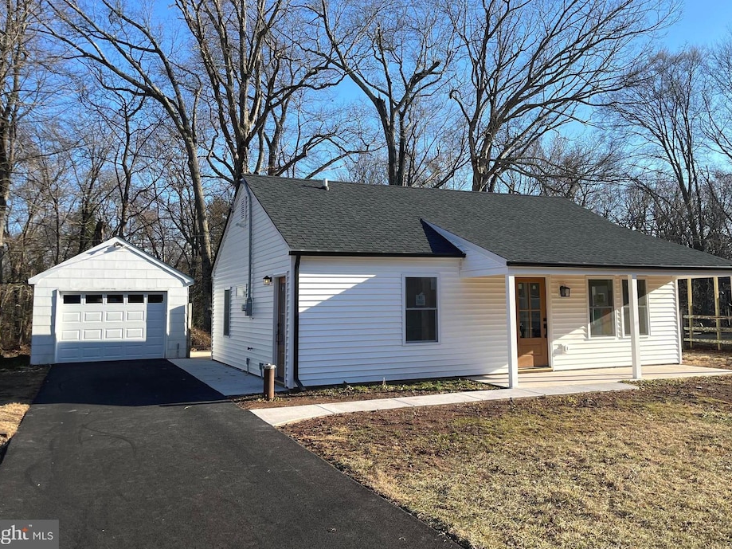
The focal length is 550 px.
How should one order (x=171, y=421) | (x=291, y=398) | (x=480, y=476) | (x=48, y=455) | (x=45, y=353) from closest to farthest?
1. (x=480, y=476)
2. (x=48, y=455)
3. (x=171, y=421)
4. (x=291, y=398)
5. (x=45, y=353)

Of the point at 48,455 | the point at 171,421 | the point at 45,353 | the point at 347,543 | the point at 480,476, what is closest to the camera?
the point at 347,543

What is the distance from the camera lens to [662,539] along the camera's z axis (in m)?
3.73

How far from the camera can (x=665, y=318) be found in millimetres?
13778

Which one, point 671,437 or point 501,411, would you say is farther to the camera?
point 501,411

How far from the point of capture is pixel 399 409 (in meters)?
8.58

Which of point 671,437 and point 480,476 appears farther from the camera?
point 671,437

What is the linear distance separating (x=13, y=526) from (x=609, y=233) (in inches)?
530

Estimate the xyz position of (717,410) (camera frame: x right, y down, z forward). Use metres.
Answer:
(5.32, 2.06, 8.19)

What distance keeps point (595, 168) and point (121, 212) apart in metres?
24.5

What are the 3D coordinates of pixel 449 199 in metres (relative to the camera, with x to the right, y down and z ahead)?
(2.31, -2.06, 15.06)

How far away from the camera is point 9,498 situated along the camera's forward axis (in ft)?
15.5

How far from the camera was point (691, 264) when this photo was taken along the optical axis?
1207 centimetres

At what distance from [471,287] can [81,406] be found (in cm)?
788

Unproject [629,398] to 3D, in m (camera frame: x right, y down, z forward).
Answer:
(4.51, 2.13, 9.28)

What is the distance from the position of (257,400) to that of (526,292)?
6670 mm

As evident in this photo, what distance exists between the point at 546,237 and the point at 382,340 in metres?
4.58

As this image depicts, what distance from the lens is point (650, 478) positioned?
16.6 feet

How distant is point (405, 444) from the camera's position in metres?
6.44

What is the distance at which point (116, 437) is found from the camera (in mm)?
7042

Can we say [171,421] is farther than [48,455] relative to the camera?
Yes

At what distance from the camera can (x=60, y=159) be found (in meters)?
21.5

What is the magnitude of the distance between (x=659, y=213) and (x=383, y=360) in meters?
26.3
